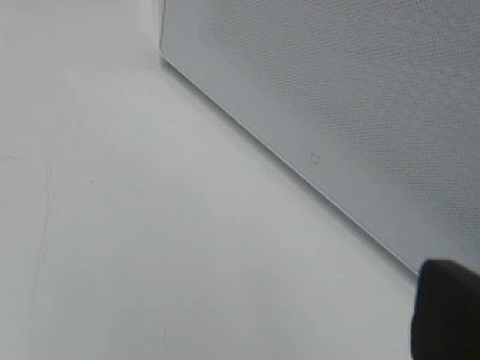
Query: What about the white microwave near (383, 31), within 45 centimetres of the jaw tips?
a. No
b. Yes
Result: b.
